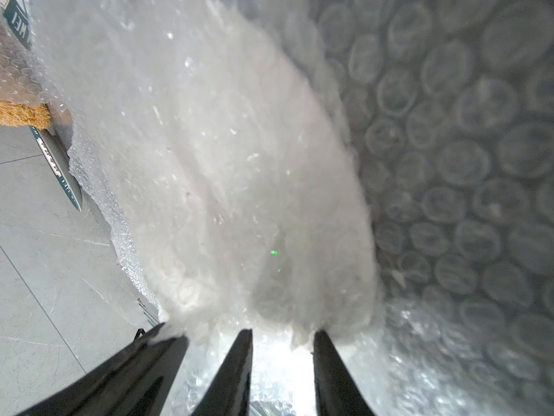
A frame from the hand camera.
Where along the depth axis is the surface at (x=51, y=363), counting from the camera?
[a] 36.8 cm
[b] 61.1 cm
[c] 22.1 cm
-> b
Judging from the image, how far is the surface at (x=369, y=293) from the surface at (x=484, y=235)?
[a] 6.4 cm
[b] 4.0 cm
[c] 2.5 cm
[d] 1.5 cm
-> b
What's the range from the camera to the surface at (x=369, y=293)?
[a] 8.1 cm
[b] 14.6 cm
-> a
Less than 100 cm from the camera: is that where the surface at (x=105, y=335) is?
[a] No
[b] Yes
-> b
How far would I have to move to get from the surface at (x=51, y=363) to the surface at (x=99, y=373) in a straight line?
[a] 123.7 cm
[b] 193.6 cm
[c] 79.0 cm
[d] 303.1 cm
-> c
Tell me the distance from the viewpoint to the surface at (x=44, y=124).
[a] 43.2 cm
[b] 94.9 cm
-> a
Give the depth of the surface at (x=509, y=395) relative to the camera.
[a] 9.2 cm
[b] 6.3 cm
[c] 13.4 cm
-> b
